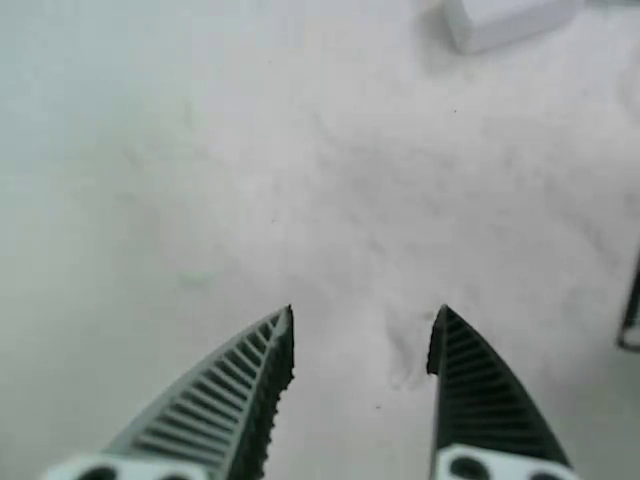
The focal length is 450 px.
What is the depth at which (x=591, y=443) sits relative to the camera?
0.154m

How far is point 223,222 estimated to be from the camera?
192 mm

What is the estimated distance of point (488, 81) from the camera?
0.181m

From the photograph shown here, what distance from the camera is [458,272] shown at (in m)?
0.171

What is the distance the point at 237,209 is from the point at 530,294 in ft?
0.392

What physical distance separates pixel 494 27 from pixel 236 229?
0.127 metres

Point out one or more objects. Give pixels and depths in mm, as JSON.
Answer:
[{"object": "white block", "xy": [500, 20], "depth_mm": 167}]

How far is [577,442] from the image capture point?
155 millimetres

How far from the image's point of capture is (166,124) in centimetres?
20.6

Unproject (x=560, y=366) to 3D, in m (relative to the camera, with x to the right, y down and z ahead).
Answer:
(0.085, 0.044, 0.159)

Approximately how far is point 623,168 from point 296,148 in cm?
12.5

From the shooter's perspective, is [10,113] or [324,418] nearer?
[324,418]

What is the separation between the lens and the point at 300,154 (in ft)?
0.627

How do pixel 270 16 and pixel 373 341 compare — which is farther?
pixel 270 16

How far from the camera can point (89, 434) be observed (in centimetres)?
18.6

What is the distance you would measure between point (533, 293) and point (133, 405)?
0.533ft

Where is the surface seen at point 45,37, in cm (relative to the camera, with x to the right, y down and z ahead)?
(-13.8, -10.2, 22.7)

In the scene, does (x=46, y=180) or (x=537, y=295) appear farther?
(x=46, y=180)
